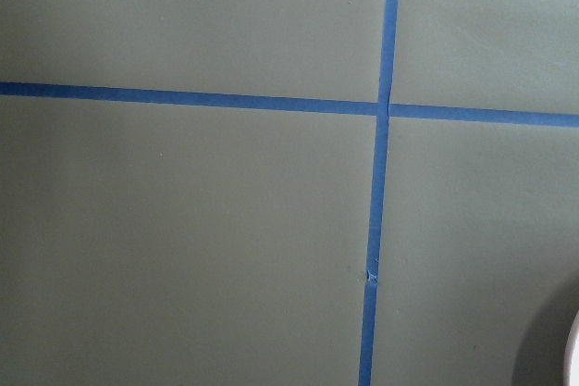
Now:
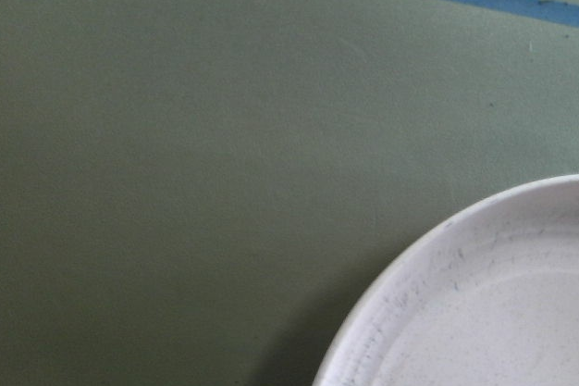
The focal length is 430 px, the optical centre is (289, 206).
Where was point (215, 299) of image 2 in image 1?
[509, 291]
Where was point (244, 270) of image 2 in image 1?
[522, 277]
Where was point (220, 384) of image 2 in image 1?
[513, 331]
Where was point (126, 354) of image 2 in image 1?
[469, 319]
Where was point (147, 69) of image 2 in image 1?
[472, 183]
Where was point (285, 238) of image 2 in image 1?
[542, 260]
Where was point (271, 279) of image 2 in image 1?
[535, 280]
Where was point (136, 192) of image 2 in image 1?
[470, 243]
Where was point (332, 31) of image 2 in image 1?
[562, 153]
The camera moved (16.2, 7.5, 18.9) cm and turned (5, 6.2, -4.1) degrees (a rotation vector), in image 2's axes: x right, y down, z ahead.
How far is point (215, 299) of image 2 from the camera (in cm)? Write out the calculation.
Same point in image 1: (509, 291)
Lens distortion: small
Corrected for the turn = (509, 291) rotated by (-5, -6.2, 4.1) degrees = (450, 339)
Parallax in x = 450 − 215 = 235 px
Pixels from centre = 450 − 289 = 161 px
Depth = (focal length × move right − pixels from centre × move ahead) ÷ parallax = (430 × 16.2 − 161 × 18.9) ÷ 235 = (6966 − 3042.9) ÷ 235 = 3923.1 ÷ 235 = 16.7 cm
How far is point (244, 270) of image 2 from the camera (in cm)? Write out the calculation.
Same point in image 1: (522, 277)
Lens distortion: small
Corrected for the turn = (522, 277) rotated by (-5, -6.2, 4.1) degrees = (462, 326)
Parallax in x = 462 − 244 = 218 px
Pixels from centre = 462 − 289 = 173 px
Depth = (focal length × move right − pixels from centre × move ahead) ÷ parallax = (430 × 16.2 − 173 × 18.9) ÷ 218 = (6966 − 3269.7) ÷ 218 = 3696.3 ÷ 218 = 17.0 cm
